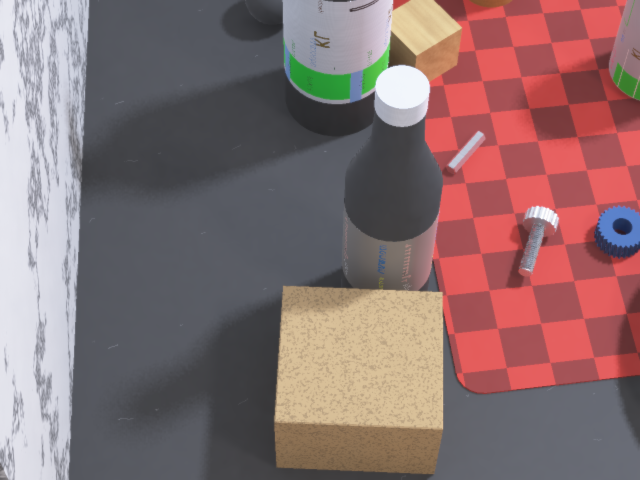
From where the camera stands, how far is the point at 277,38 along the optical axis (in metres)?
1.100

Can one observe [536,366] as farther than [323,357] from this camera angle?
Yes

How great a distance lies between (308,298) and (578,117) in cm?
28.9

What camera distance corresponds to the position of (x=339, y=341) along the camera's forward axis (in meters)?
0.882

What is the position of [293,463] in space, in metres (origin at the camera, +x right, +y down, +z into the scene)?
(-0.017, 0.143, 0.907)

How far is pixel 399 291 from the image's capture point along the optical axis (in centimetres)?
90.1

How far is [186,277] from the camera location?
0.988 m

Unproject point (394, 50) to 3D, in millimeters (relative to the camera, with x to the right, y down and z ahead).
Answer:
(56, -142, 1060)

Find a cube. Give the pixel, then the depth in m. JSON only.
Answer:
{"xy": [424, 38], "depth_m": 1.043}

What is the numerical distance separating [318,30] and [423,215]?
0.172 m

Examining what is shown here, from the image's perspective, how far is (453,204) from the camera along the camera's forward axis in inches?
40.13

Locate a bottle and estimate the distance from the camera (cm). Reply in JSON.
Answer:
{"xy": [392, 192], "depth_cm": 83.6}

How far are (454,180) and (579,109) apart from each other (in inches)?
4.59

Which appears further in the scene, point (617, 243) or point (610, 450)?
point (617, 243)

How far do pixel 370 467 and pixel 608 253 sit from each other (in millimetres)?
236

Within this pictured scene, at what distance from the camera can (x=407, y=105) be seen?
0.780 metres

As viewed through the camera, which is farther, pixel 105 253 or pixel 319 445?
pixel 105 253

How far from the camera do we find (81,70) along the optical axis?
105.6 centimetres

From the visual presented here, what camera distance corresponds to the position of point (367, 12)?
0.940m
